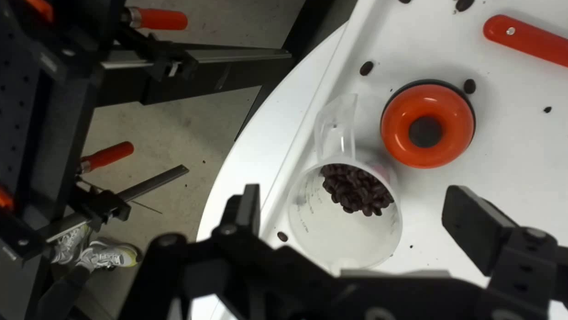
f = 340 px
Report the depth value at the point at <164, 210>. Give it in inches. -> 55.1 inches
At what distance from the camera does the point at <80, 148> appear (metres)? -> 0.323 metres
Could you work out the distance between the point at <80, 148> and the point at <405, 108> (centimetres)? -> 29.4 centimetres
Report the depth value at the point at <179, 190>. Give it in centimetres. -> 134.3 centimetres
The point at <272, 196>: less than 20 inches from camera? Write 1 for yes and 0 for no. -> 1
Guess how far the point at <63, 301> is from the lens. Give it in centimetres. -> 130.9 centimetres
